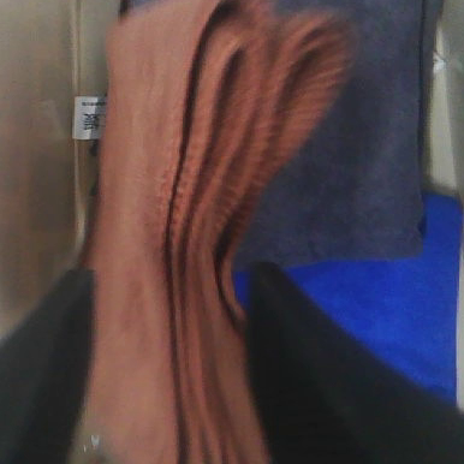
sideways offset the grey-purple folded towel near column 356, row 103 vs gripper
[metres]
right: 0.10 metres

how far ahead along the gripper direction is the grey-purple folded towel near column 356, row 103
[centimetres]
19 centimetres

